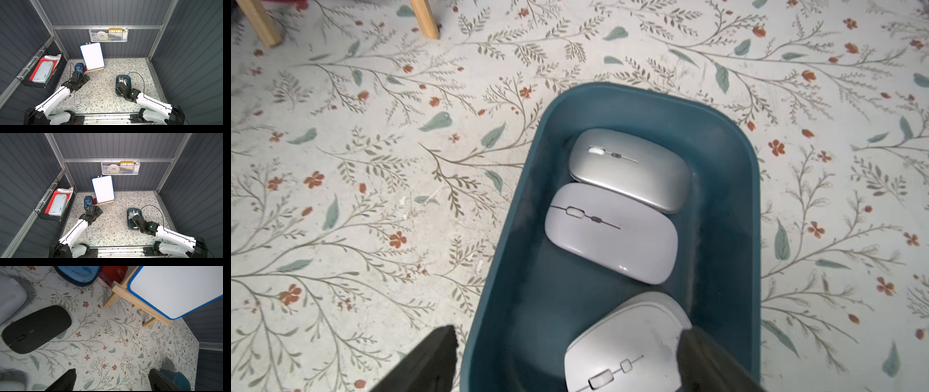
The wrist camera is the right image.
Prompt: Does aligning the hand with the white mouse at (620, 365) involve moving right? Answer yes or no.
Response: Yes

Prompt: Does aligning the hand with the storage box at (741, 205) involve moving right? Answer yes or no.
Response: Yes

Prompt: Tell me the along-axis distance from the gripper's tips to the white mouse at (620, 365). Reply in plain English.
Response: The forward offset of the white mouse at (620, 365) from the gripper's fingertips along the gripper's axis is 0.054 meters.

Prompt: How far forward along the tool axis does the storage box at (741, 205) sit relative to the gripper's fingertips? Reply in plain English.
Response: To be level with the storage box at (741, 205), the gripper must still advance 0.116 meters.

